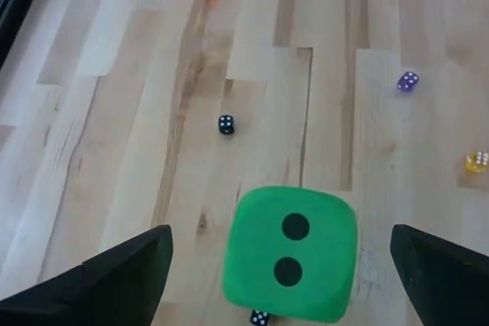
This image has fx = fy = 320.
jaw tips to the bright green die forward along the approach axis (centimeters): 7.1
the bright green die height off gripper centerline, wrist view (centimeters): down: 4.6
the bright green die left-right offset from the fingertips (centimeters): right: 1.2
